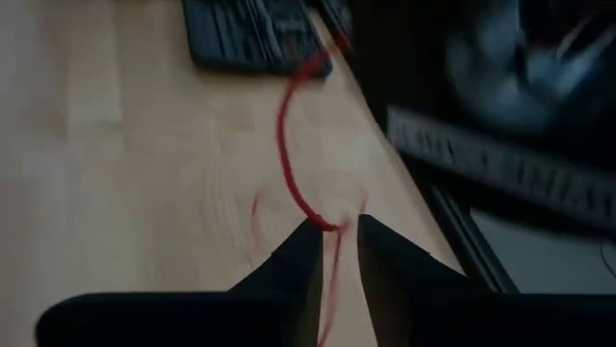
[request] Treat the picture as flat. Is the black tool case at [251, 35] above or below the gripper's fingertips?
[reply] above
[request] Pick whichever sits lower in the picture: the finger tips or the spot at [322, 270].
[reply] the spot at [322, 270]
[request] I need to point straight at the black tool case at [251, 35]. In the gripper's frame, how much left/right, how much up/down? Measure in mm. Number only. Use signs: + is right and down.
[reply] [-88, -84]
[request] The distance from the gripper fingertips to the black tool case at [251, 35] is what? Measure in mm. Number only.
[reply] 373
